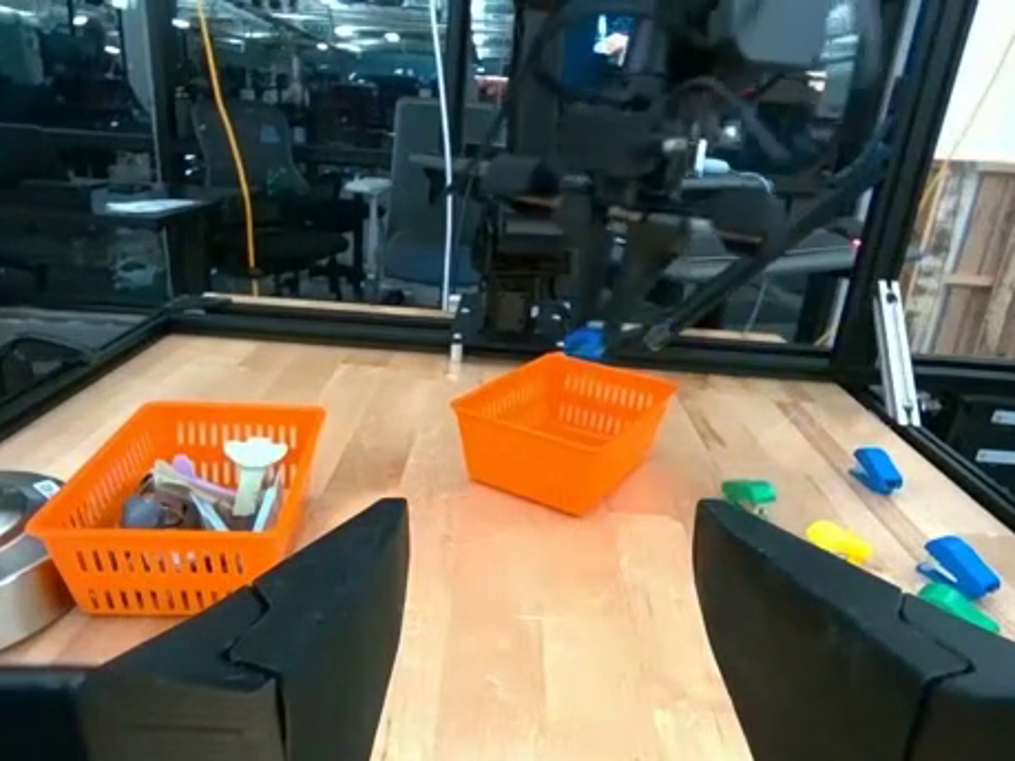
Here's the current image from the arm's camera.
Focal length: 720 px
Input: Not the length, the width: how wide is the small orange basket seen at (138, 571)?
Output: 0.12 m
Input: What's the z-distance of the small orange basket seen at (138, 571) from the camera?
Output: 0.33 m
